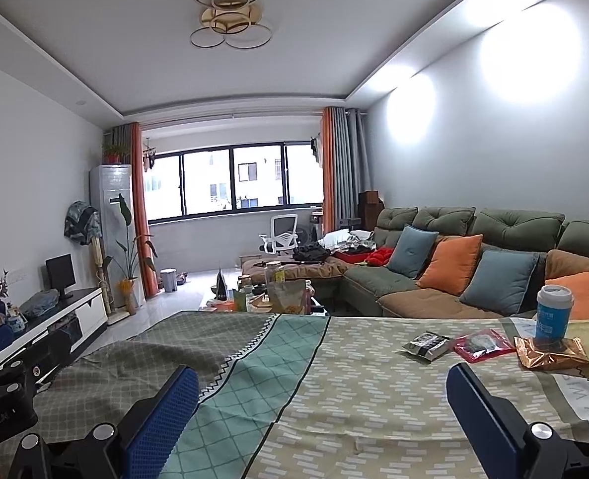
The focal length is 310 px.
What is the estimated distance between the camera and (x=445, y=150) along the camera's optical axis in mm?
2300

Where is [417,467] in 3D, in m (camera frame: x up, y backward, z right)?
(-0.158, -0.157, 0.085)

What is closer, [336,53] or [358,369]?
[358,369]

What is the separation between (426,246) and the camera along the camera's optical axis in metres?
1.985

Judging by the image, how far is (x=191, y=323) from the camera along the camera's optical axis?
478 millimetres

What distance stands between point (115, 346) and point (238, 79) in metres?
3.089

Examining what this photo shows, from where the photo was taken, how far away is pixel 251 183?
4995mm

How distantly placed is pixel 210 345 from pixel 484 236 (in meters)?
1.759

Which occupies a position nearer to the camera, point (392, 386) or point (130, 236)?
point (392, 386)

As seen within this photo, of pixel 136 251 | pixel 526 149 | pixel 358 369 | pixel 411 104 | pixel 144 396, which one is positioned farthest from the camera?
pixel 136 251

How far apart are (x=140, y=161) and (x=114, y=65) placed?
158.8 cm

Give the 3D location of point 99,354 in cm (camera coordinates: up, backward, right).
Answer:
(-14.6, -34.0, -27.7)

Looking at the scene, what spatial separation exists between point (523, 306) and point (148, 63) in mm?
3136

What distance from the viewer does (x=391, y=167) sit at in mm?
3268

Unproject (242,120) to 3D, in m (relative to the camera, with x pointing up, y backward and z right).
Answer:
(1.639, -3.934, -0.731)

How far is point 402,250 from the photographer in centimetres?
217.2

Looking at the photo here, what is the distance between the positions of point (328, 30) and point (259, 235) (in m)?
3.344

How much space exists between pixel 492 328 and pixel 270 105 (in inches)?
146.29

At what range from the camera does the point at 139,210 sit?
11.045 feet

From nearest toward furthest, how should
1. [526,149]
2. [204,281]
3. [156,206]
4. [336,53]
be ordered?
[526,149] → [336,53] → [204,281] → [156,206]

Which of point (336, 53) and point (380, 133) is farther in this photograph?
point (380, 133)

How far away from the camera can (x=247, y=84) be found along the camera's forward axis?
9.832 feet

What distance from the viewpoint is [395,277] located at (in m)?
2.002
